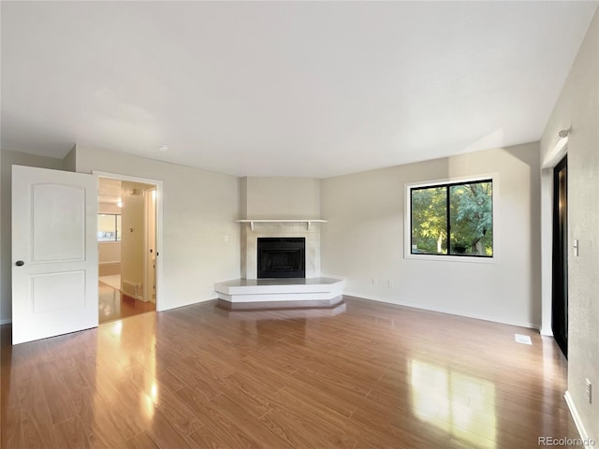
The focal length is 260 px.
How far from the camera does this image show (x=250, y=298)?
15.7 feet

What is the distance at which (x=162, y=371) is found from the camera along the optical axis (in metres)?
2.42

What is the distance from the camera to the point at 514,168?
141 inches

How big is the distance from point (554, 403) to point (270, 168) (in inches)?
177

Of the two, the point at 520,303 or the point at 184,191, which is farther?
the point at 184,191

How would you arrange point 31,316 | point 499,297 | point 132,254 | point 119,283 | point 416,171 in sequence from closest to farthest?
point 31,316 < point 499,297 < point 416,171 < point 132,254 < point 119,283

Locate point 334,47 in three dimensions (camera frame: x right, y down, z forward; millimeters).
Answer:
(221, -1114, 1630)

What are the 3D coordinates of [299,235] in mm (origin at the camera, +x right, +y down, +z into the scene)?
(10, 229, 5527)

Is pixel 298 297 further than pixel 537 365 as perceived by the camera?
Yes

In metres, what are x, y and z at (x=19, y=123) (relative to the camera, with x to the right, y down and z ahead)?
(-3.01, -1.08, 2.79)

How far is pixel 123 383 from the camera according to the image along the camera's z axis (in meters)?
2.23

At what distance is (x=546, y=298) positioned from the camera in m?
3.26

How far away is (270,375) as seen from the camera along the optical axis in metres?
2.37

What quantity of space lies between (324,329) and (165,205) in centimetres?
325

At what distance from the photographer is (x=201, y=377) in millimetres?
2326

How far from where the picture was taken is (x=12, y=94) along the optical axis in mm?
2182

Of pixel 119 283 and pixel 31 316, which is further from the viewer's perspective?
pixel 119 283

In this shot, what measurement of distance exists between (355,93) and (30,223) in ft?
12.9

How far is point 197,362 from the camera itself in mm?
2596

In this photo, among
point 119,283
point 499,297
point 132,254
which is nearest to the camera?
point 499,297

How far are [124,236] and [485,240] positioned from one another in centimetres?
662

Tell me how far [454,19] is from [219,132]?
2.43 m

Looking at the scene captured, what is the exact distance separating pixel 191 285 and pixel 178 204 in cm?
148
